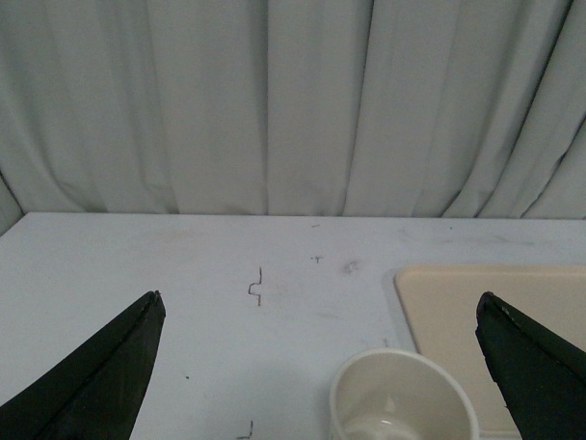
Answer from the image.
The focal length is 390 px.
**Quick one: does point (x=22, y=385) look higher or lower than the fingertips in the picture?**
Point (x=22, y=385) is lower in the picture.

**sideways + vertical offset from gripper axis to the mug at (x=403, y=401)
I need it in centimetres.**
Shift 9.7 cm to the right and 22.6 cm down.

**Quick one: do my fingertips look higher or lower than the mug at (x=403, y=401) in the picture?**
In the picture, the fingertips appear higher than the mug at (x=403, y=401).

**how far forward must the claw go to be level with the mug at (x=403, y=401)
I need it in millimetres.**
Around 121 mm forward.

